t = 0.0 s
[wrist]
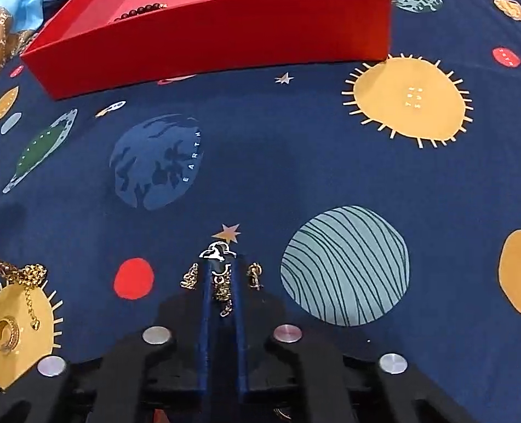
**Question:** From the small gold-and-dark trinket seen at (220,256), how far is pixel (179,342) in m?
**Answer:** Roughly 0.057m in a straight line.

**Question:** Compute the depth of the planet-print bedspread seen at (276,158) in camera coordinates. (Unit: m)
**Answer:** Roughly 0.152m from the viewpoint.

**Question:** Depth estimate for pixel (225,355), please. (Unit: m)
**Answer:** Approximately 0.114m.

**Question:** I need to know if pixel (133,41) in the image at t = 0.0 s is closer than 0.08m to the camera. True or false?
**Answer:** false

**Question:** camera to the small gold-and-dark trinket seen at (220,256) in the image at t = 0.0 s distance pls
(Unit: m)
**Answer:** I'd estimate 0.133m.

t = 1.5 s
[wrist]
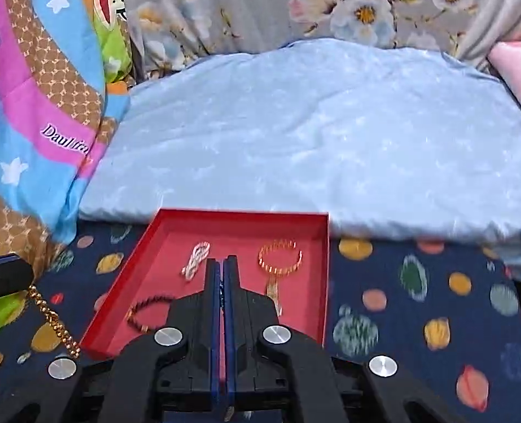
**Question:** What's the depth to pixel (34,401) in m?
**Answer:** Somewhere near 0.051m.

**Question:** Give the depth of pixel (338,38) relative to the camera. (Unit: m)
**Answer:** 1.018m.

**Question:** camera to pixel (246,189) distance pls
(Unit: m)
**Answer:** Looks like 0.521m.

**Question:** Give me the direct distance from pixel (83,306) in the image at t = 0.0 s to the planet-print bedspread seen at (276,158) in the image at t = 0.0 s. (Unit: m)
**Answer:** My estimate is 0.111m.

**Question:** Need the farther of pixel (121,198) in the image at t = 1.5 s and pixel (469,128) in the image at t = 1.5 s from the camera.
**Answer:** It would be pixel (469,128) in the image at t = 1.5 s.

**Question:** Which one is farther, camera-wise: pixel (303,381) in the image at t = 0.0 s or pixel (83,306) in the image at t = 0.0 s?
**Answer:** Pixel (83,306) in the image at t = 0.0 s, it's more distant.

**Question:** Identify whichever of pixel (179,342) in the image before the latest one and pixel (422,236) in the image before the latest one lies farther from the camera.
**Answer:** It's pixel (422,236) in the image before the latest one.

